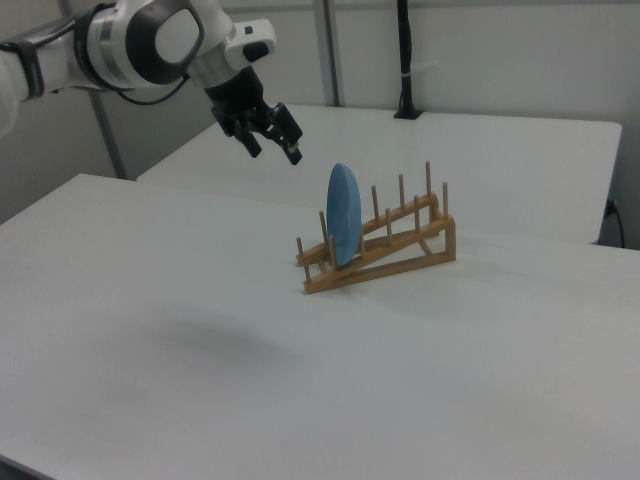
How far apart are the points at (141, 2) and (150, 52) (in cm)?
6.0
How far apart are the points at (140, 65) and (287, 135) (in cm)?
23.7
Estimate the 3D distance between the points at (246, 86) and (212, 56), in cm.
6.9
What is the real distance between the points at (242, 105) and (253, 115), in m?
0.032
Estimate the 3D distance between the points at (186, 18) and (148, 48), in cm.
6.4
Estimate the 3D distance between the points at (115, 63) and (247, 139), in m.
0.287
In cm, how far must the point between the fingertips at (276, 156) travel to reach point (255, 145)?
4.5
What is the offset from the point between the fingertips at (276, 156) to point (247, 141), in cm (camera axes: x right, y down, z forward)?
-4.6, -2.5, 0.6
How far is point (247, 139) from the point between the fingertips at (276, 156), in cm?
5.4
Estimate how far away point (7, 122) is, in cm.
57.4
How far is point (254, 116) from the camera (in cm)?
87.4
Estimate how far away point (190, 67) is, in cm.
80.1
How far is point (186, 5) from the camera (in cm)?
72.0
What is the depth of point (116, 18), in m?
0.698
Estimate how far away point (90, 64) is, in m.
0.732
